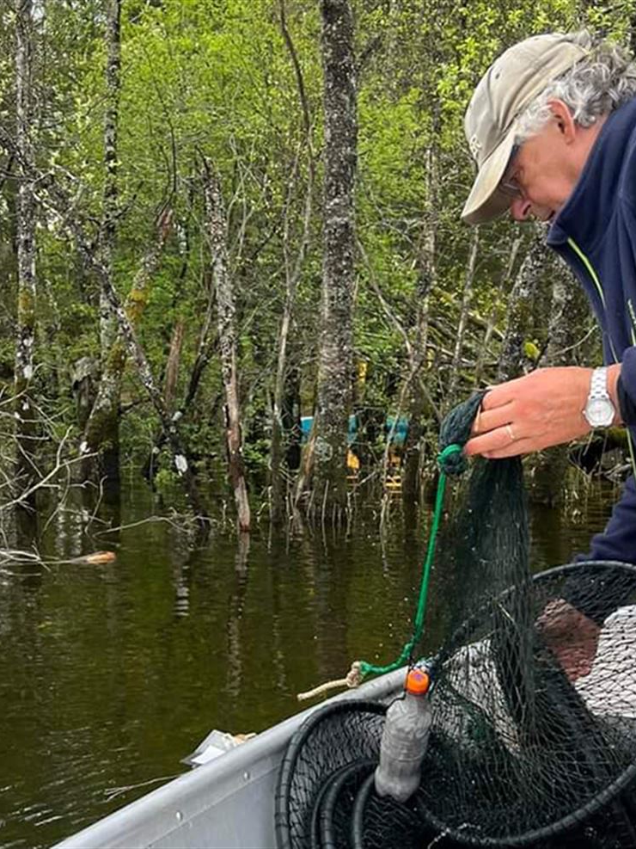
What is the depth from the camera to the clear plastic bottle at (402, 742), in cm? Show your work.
Edges: (420, 664), (393, 799)
True size across the view ≈ 35.8 cm
Apparent size = √((420 − 393)² + (799 − 664)²) = 138 px
Focal length ≈ 990 px
Depth = focal length × true size / apparent size = 990 × 35.8 / 138 = 256.8 cm
